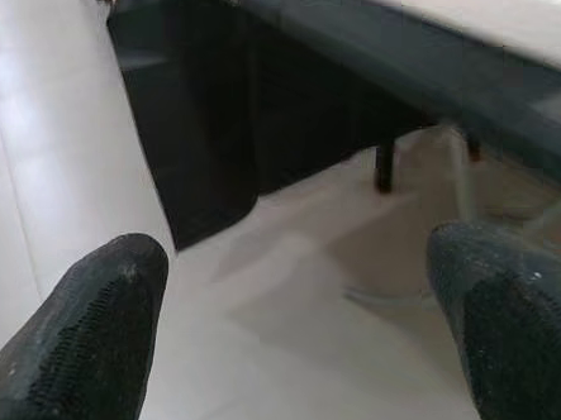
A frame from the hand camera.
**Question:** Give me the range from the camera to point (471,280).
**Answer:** 8 centimeters

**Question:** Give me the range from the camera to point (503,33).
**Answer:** 30 centimeters

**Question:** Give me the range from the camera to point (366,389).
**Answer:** 87 centimeters

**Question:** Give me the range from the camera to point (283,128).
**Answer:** 90 centimeters

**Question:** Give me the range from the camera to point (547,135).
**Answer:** 24 centimeters

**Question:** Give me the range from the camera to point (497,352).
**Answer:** 8 centimeters

